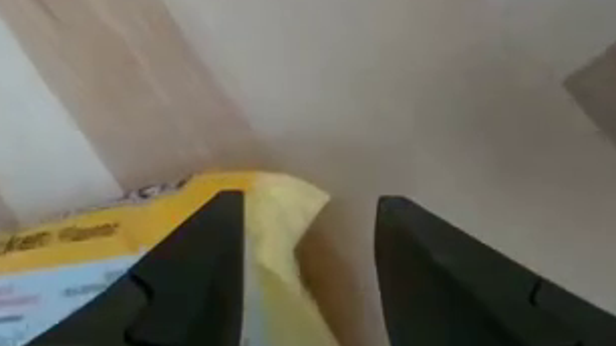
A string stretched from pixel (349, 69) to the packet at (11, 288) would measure 8.6 cm.
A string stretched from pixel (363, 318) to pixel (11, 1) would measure 11.2 cm.
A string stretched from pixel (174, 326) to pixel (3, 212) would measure 12.9 cm.
